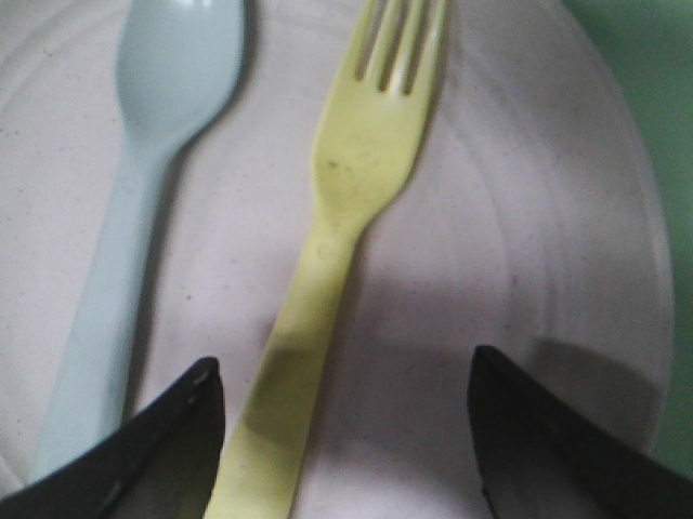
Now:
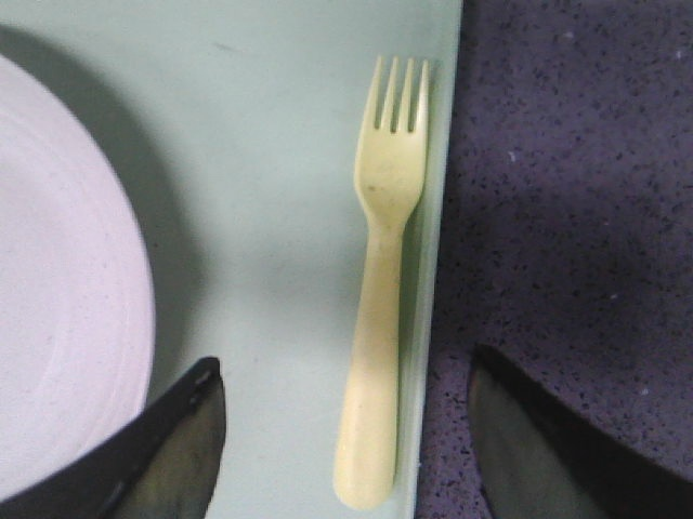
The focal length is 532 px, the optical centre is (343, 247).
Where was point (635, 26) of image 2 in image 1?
out of view
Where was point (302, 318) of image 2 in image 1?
out of view
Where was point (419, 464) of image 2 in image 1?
out of view
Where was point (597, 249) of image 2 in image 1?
out of view
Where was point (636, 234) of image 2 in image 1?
out of view
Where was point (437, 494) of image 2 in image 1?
out of view
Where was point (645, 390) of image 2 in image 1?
out of view
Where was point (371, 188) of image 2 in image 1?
moved
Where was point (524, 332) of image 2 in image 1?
out of view
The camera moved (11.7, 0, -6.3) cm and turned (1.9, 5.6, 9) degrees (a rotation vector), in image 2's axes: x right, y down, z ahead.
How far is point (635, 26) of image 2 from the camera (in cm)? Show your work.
Same point in image 1: out of view, so can't triangulate
Estimated depth ≈ 19.4 cm
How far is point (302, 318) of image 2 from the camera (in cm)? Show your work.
Same point in image 1: out of view, so can't triangulate
Estimated depth ≈ 19.9 cm
